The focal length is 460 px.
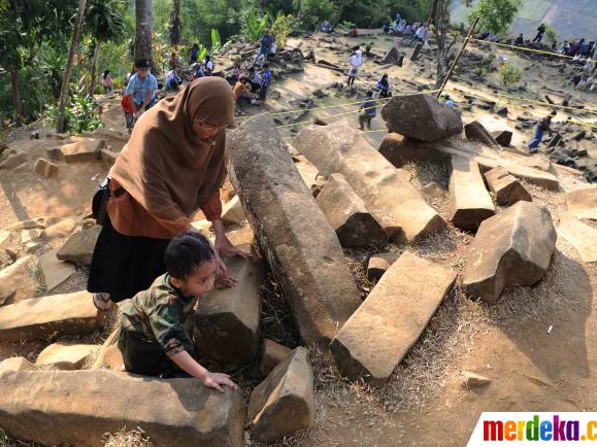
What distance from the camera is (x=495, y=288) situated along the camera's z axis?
285 centimetres

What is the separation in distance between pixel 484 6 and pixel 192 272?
22347 millimetres

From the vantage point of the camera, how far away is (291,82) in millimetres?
14976

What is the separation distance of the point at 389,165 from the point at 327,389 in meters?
2.33

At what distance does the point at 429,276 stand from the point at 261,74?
11.6m

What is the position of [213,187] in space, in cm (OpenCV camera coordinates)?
(-50, -21, 276)

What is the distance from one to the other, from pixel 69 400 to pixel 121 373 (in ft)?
0.80

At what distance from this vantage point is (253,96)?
1264cm

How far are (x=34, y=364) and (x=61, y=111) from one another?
245 inches

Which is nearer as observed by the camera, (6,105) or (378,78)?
(6,105)

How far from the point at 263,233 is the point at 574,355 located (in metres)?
2.02

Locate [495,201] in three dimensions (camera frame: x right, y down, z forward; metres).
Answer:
(1.78, -0.20, 4.12)

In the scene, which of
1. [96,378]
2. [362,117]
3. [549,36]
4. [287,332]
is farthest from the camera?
[549,36]

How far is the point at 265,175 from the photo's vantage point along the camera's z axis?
310 centimetres

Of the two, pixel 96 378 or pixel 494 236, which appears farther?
pixel 494 236

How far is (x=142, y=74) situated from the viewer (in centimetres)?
632

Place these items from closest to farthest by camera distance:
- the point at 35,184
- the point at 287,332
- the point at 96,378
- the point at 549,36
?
the point at 96,378
the point at 287,332
the point at 35,184
the point at 549,36

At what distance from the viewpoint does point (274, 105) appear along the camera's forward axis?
43.3 feet

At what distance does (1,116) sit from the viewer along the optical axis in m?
10.2

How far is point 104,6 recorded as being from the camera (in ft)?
27.4

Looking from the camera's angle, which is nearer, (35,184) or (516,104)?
(35,184)

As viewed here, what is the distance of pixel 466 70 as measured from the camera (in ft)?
62.6

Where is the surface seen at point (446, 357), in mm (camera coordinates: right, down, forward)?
(851, 771, 2625)
